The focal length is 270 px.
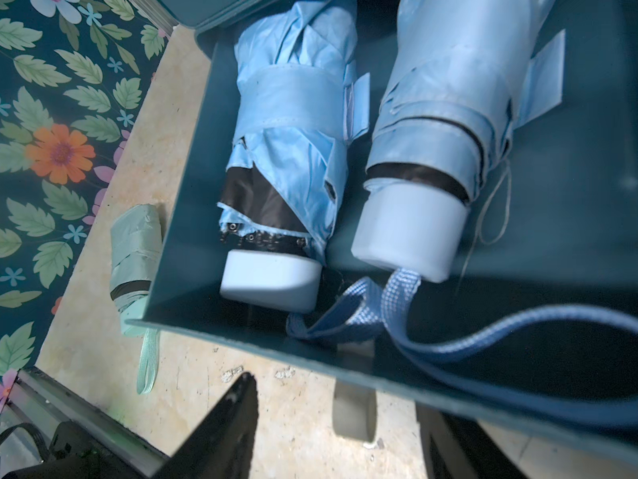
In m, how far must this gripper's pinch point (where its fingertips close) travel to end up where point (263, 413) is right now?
0.158

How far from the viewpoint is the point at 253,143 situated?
116 millimetres

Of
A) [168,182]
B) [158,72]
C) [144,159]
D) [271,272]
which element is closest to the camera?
[271,272]

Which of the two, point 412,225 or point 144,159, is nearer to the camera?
point 412,225

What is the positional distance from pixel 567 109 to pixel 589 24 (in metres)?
0.032

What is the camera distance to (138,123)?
1.861 ft

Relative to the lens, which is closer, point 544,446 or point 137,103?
point 544,446

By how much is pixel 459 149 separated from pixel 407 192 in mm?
21

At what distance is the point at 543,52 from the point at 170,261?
0.187m

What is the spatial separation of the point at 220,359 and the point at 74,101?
1.927ft

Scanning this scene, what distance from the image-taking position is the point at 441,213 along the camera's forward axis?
0.084 meters

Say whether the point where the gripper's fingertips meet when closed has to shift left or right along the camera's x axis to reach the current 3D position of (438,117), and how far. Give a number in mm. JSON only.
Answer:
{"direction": "right", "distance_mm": 35}

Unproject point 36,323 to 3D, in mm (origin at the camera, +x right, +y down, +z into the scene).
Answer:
(-500, 137, 491)

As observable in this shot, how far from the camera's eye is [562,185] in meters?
0.092

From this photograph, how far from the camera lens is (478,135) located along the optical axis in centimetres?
8.4

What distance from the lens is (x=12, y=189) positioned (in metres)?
0.467

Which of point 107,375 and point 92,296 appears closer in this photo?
point 107,375

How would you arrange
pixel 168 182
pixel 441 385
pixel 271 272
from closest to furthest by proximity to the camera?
pixel 441 385 → pixel 271 272 → pixel 168 182

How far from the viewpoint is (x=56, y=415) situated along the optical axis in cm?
36.6

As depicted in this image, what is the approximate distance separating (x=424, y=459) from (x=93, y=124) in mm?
737

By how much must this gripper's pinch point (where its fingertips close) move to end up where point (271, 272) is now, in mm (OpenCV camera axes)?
(-24, -36, 23)

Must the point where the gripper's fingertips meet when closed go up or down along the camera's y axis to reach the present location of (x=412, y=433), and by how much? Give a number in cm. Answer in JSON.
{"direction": "down", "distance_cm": 6.3}

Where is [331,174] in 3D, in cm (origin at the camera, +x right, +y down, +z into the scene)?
(0.6, -2.7, 11.7)

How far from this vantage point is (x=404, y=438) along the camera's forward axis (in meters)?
0.168

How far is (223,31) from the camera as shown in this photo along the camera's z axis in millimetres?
137

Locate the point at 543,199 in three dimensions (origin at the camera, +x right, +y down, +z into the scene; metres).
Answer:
(0.082, -0.014, 0.095)

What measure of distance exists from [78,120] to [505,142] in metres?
0.721
